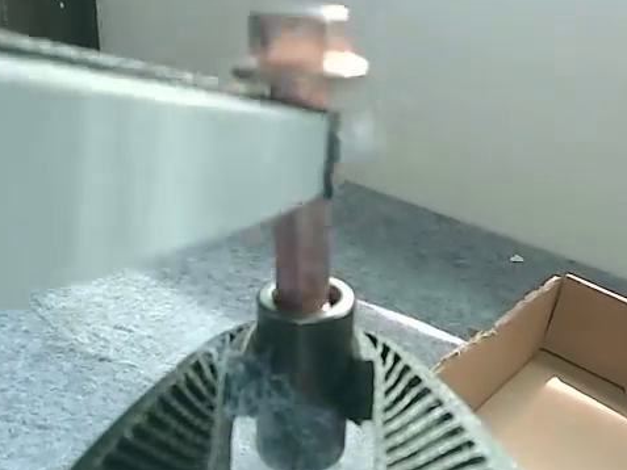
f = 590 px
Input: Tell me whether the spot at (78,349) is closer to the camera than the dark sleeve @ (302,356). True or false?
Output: false
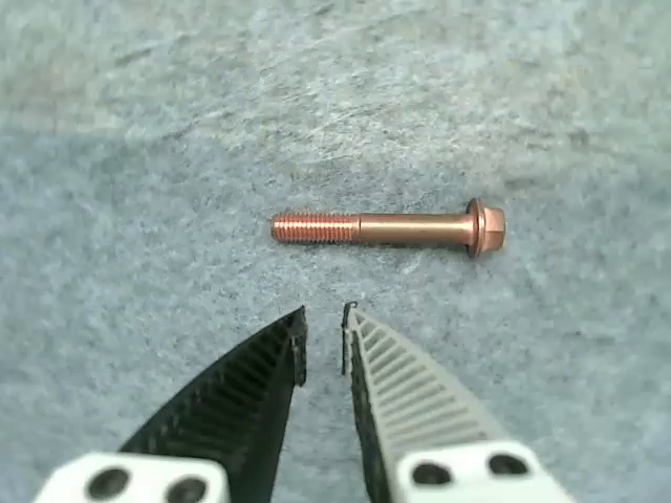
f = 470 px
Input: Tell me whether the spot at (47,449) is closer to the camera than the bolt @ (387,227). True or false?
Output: false
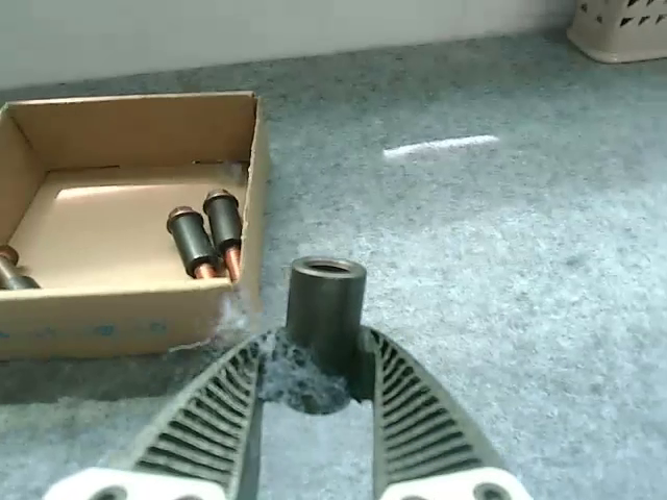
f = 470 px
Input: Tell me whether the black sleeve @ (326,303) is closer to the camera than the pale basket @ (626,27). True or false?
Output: true
